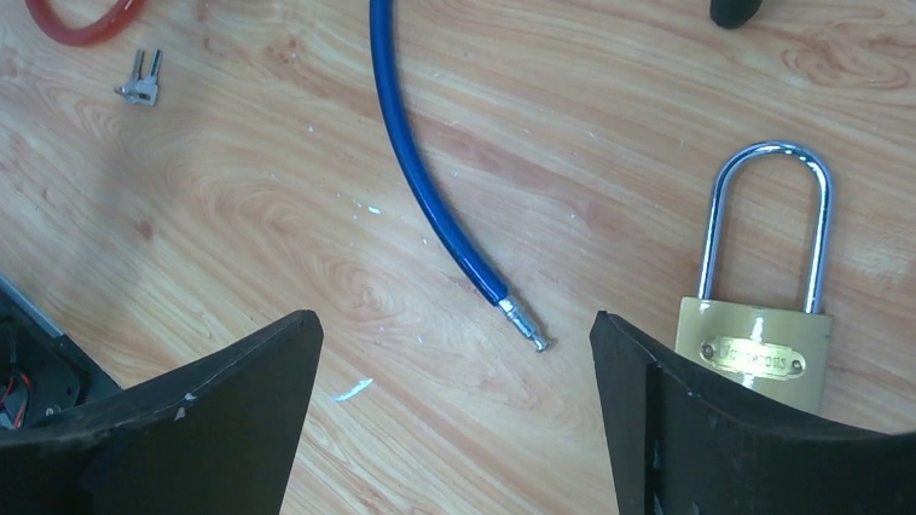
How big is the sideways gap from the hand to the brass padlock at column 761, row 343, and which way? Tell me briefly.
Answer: About 4.9 inches to the right, I think.
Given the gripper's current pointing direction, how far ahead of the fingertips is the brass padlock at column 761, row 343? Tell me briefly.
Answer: It's 1.1 inches.
